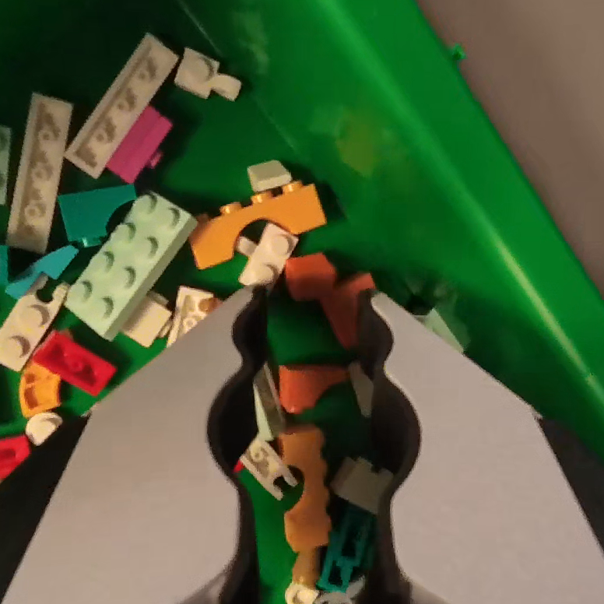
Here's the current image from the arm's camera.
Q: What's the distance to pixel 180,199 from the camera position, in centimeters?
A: ~15.1 cm
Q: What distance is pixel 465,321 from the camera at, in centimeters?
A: ~15.3 cm
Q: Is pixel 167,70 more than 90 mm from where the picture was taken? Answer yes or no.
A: yes
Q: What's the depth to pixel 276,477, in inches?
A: ~6.4 in
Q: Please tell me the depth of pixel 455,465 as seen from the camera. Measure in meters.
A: ~0.084 m
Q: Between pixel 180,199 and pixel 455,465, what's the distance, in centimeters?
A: ~9.5 cm
